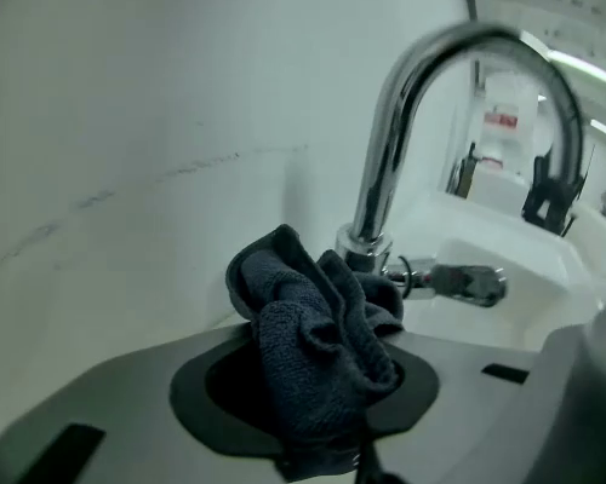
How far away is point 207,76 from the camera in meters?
0.070

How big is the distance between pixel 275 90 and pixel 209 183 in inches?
3.05

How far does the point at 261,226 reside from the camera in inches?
5.63

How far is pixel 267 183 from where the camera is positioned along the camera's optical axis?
0.426 ft

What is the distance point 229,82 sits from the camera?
3.13 inches

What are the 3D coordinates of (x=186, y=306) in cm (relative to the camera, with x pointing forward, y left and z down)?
(12.1, 8.8, 5.0)

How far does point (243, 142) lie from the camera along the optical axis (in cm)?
10.3

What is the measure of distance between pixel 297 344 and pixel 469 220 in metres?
0.545

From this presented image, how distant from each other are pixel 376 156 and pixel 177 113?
11.5cm

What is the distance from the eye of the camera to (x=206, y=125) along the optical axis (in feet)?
0.276

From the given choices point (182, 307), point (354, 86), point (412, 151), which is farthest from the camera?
point (412, 151)

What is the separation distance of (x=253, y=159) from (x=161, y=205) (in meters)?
0.065

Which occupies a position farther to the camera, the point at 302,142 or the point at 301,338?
the point at 302,142

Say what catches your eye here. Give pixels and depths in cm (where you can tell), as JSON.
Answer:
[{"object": "small side lever", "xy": [463, 281]}, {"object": "bunched dark blue cloth", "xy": [318, 346], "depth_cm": 7.0}]

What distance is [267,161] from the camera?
0.121 metres

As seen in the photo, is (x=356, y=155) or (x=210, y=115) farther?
(x=356, y=155)

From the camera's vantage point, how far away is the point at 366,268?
14.6 centimetres

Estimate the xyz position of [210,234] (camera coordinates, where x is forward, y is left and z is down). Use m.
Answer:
(0.115, 0.062, -0.005)
